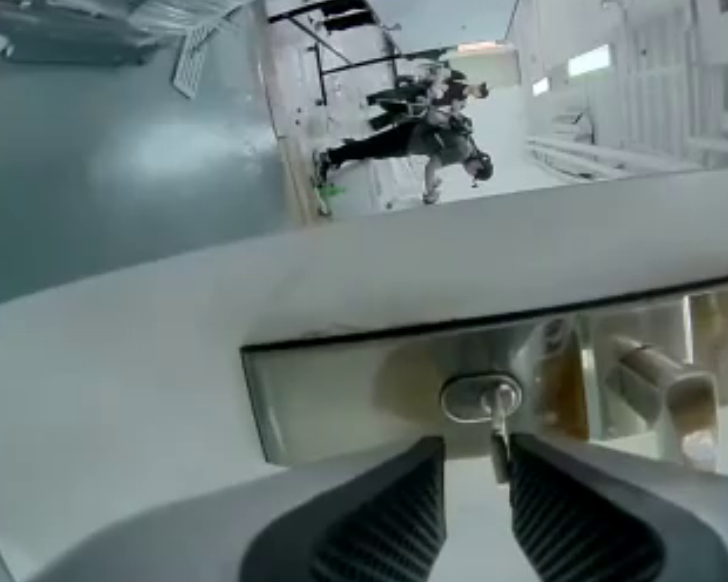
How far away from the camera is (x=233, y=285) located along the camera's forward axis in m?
0.189

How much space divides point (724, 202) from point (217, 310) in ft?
0.892

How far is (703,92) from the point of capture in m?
1.103

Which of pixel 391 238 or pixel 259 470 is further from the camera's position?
pixel 259 470

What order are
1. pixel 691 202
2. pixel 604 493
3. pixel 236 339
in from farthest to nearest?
pixel 236 339 → pixel 691 202 → pixel 604 493

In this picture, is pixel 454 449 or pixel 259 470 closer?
pixel 454 449

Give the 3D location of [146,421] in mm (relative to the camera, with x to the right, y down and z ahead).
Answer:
(-142, 83, 219)

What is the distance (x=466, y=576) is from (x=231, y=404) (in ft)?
0.533

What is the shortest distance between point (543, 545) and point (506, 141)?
12.948ft

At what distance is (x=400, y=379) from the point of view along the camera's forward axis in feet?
0.525

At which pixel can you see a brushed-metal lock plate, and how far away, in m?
[527,369], 0.143 m

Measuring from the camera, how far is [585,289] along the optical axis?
0.136 m

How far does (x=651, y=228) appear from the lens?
0.127 m

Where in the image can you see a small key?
[503, 449]

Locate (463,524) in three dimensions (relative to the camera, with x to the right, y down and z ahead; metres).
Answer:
(0.046, 0.126, 0.165)

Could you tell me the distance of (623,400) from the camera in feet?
0.420

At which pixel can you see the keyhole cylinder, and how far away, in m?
[477, 400], 0.148 m

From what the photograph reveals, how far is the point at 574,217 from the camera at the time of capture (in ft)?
0.452

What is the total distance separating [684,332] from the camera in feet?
0.394

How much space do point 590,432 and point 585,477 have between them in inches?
3.71
